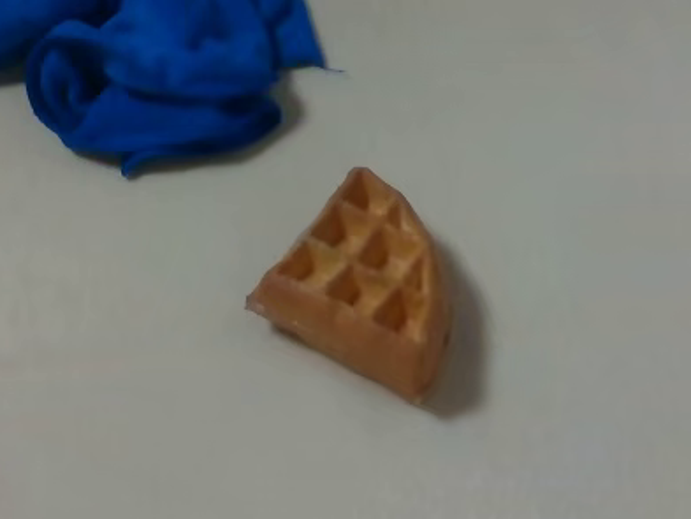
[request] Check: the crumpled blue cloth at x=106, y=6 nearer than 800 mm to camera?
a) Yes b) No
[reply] a
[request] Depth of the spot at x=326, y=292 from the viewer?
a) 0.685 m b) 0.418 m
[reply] b
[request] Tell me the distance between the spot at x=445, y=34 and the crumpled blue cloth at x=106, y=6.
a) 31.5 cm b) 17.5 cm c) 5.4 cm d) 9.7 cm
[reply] b
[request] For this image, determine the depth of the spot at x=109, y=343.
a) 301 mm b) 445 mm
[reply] b
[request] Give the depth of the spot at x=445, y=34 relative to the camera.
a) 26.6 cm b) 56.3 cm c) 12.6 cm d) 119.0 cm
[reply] b
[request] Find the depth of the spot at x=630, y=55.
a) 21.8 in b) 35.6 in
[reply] a
